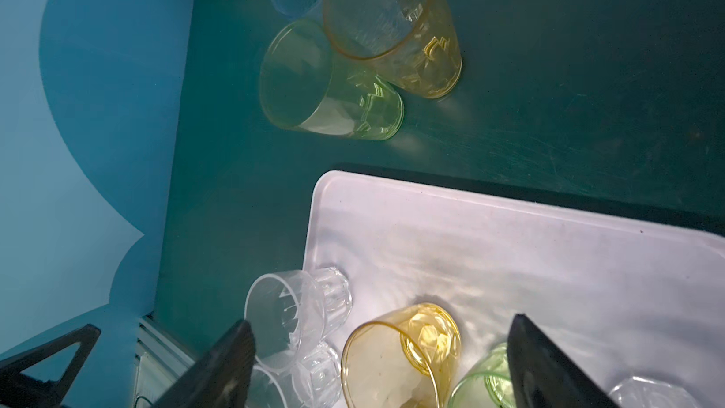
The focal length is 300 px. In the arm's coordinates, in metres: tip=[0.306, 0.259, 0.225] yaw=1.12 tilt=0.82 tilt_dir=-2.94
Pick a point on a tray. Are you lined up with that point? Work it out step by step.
Tray: at (652, 300)
Going straight down, the gripper lands at: (498, 254)
Gap right in the image ~ 0.101 m
Gap up in the image ~ -0.023 m
Image right, in the arm's axes = (cos(yaw), sin(yaw)) = (cos(1.12), sin(1.12)) = (0.436, 0.900)
Image up, in the arm's axes = (-sin(yaw), cos(yaw)) = (-0.900, 0.436)
Move = gap right * image right + gap up * image up = 0.101 * (0.436, 0.900) + (-0.023) * (-0.900, 0.436) = (0.065, 0.081) m
New position = tip + move = (0.306, 0.259) + (0.065, 0.081) = (0.371, 0.340) m
Length of the move = sqrt(0.065**2 + 0.081**2) = 0.104 m
Lined up (within 0.02 m)? 0.104 >= 0.02, so no
